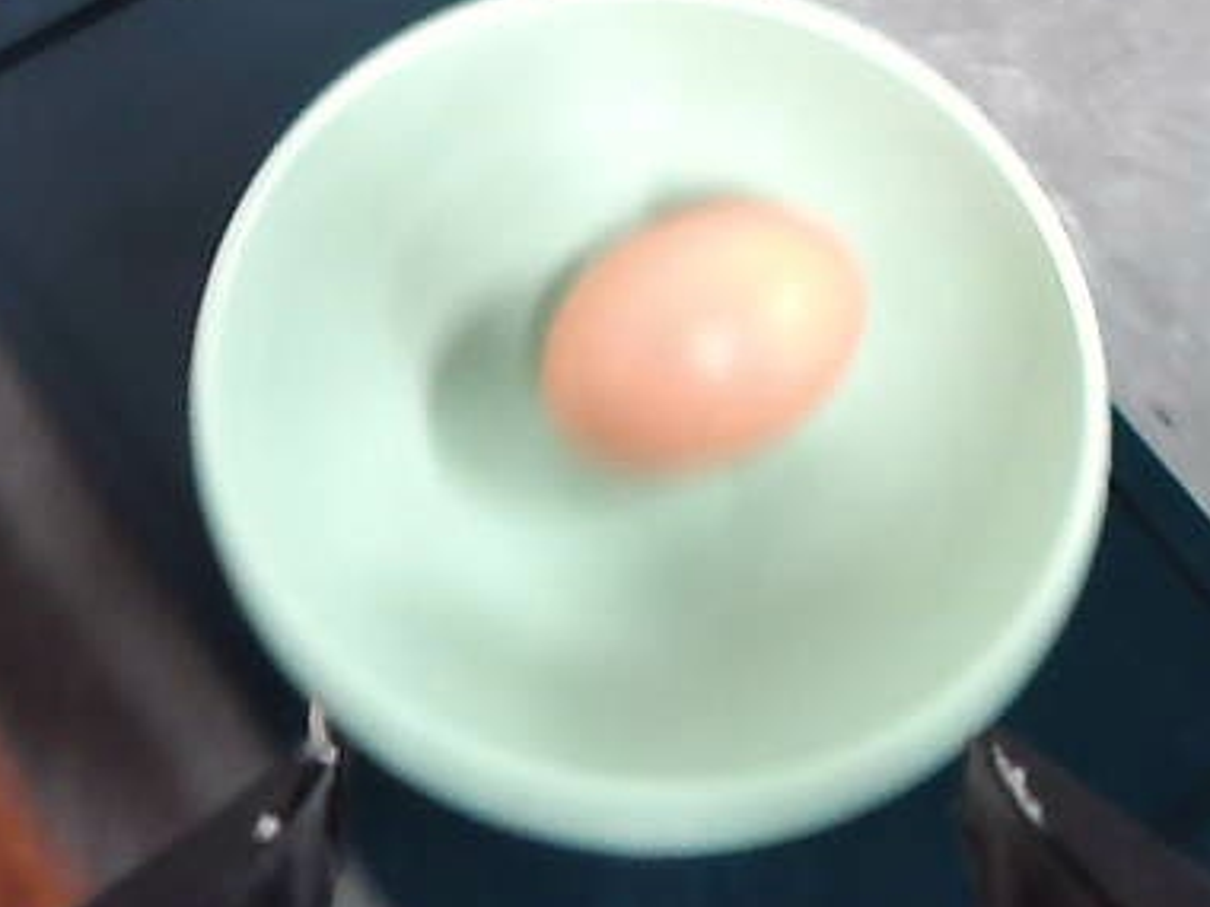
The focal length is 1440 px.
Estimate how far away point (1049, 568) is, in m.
0.216
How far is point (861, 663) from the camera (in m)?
0.229
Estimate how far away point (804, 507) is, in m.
0.264
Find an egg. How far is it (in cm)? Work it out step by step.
Location: (711, 326)
Edge pixels: (553, 412), (854, 261)
Apparent size = √((854 - 553)² + (412 - 261)²) = 337 px
Real size ≈ 6.2 cm
Distance = focal length × real size / apparent size = 1440 × 6.2 / 337 = 26.5 cm
